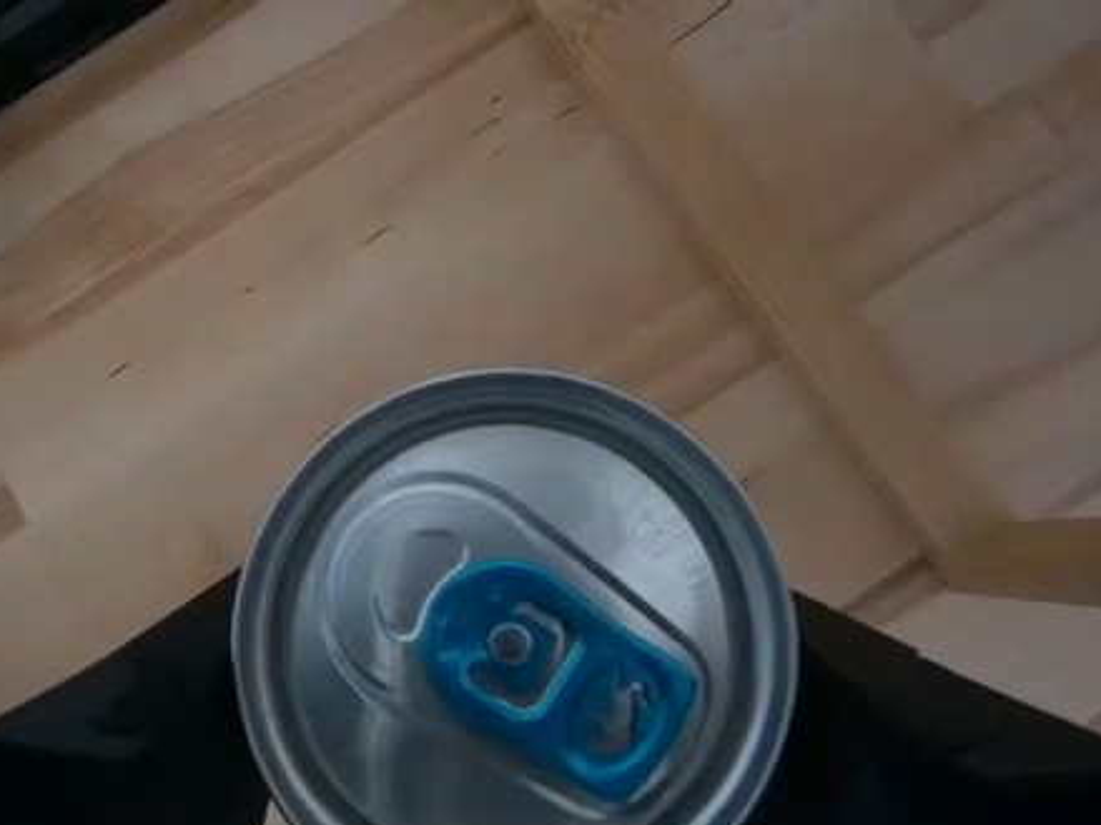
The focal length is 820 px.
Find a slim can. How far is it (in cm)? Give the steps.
Location: (517, 653)
Edges: (234, 636), (796, 636)
Span in the image = 796 − 234 = 562 px
Actual span ≈ 5.3 cm
Distance from the camera = focal length × actual span ÷ span in the image = 820 × 5.3 ÷ 562 = 7.7 cm
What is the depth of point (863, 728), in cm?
6.9
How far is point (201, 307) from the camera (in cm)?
21.8
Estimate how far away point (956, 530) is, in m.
0.20
